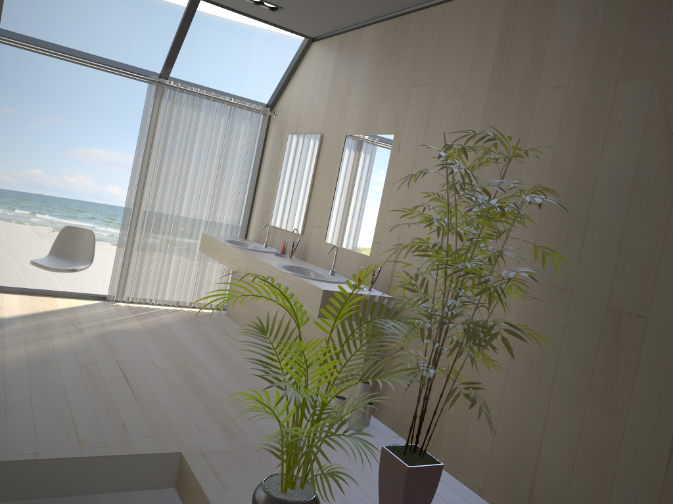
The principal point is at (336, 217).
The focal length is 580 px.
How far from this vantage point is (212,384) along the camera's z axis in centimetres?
374

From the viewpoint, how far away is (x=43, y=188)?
1418cm

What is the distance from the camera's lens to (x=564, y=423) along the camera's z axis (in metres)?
2.58

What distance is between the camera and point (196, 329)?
5.00m

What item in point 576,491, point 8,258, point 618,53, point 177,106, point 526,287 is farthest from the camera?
point 8,258

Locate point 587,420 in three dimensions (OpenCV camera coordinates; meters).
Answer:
(1.07, 0.87, 2.49)

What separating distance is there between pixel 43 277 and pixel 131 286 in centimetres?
1056

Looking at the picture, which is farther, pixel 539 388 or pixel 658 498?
pixel 539 388

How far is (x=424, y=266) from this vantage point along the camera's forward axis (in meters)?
3.54

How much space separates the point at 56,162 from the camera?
46.8 feet

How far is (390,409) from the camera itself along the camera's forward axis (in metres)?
3.60

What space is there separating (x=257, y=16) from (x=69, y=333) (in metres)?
2.98

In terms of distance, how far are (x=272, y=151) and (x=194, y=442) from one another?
3.40 metres

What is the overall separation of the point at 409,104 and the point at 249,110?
88.0 inches

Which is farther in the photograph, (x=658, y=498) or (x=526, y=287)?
(x=526, y=287)

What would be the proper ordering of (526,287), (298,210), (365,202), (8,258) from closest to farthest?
(526,287) < (365,202) < (298,210) < (8,258)

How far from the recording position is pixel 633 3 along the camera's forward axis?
2618 millimetres

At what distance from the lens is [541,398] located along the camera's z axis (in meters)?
2.70

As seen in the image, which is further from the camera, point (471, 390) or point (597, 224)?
point (597, 224)

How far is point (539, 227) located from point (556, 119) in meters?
0.54

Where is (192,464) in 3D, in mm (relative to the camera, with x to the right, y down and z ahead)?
(-657, 1127, 2649)

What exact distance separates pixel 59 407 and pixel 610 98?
3064 mm

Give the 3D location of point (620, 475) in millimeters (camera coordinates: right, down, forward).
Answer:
(1136, 1037, 2331)
